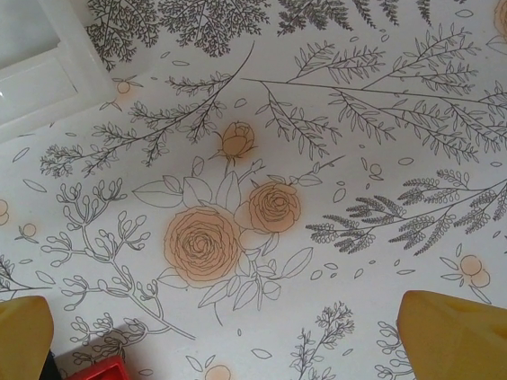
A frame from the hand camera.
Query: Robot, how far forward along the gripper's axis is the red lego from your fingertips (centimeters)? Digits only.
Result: 3.3
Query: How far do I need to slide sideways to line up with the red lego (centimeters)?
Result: left: 5.2
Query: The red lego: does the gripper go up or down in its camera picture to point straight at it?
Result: down
